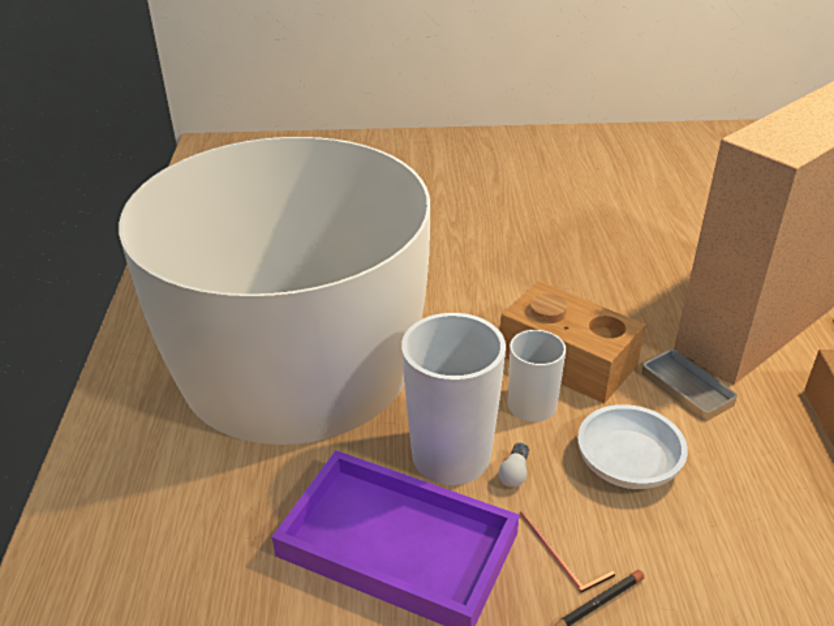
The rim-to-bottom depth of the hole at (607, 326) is 14 mm.
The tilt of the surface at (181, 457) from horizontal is 0 deg.
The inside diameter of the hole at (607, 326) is 33 mm.
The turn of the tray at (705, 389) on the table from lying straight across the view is 57 deg.
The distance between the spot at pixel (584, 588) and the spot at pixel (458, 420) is 148 mm.
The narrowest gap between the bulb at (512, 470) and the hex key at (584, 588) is 21 mm.
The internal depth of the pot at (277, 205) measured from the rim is 164 mm.
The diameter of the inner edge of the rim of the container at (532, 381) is 44 mm.
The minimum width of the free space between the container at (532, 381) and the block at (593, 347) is 16 mm.
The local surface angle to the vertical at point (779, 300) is 0 deg.
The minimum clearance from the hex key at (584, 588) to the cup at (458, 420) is 48 mm.
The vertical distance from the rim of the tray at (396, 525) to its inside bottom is 16 mm.
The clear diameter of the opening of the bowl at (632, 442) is 78 mm.
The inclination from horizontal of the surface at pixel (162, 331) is 85 deg.
